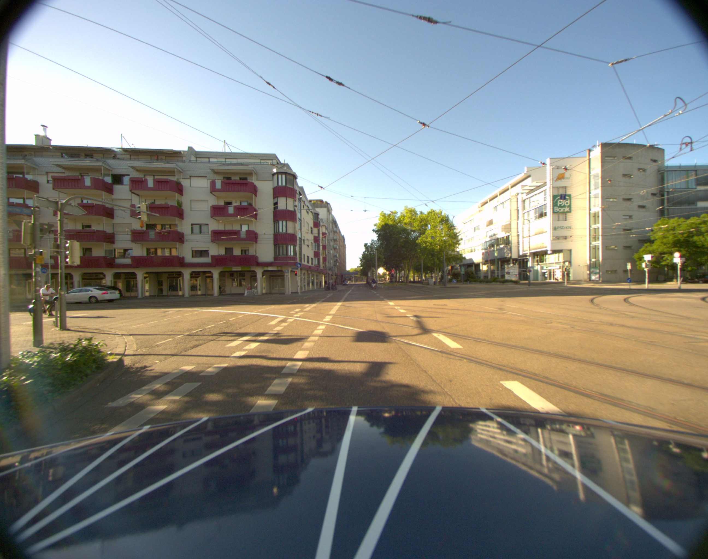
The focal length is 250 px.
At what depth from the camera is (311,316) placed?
11.4 m

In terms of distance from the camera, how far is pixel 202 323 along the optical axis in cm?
1043

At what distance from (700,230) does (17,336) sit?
70.9 meters

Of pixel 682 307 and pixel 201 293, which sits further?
pixel 201 293

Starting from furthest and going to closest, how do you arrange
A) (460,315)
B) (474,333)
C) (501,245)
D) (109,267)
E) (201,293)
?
1. (501,245)
2. (201,293)
3. (109,267)
4. (460,315)
5. (474,333)

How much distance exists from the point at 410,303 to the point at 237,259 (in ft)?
66.6

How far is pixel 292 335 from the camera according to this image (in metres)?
7.65

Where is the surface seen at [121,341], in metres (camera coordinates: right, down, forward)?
(-7.55, 1.90, 8.02)

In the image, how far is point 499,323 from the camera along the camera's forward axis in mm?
9494

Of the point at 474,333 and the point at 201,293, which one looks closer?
the point at 474,333

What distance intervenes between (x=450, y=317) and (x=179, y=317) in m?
13.4

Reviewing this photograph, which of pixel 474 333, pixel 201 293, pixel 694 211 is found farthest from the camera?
pixel 694 211

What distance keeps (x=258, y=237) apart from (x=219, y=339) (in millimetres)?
23002

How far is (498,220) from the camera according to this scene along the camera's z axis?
6982 cm

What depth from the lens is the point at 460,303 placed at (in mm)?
16948

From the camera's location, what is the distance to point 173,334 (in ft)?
28.0

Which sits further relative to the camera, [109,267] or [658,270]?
[658,270]

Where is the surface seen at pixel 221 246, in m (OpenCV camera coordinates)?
(-15.70, -4.18, 29.13)

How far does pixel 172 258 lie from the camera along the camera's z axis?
27284 millimetres

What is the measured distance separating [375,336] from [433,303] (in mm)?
11164

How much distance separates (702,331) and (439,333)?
759 centimetres

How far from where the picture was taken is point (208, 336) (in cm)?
793

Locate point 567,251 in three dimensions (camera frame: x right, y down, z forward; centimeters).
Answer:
(4279, -627, 5015)
